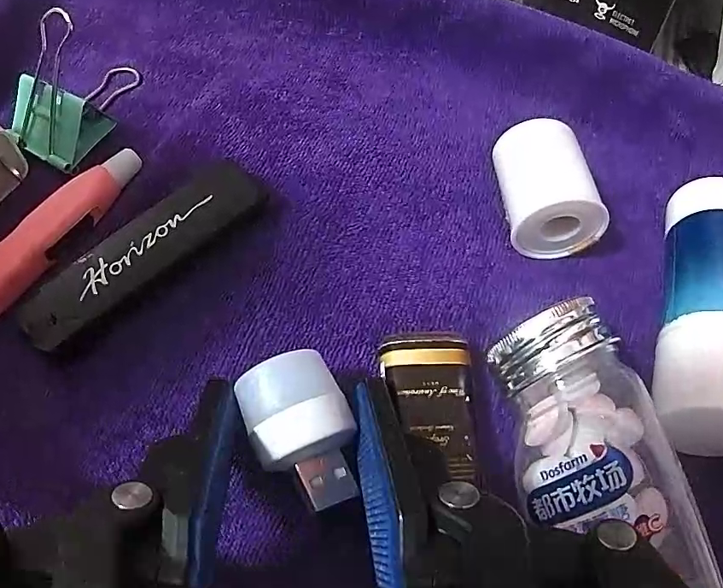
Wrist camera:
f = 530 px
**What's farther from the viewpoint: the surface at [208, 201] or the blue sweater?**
This photo doesn't show any blue sweater.

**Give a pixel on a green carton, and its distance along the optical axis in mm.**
I'd need a view that shows the green carton, and this one doesn't.

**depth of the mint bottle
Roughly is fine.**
97 mm.

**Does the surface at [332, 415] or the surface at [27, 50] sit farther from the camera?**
The surface at [27, 50].

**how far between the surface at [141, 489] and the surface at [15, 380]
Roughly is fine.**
75 mm.

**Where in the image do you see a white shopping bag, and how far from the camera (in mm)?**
This image doesn't seem to have a white shopping bag in it.

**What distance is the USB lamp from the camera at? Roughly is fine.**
104 mm.

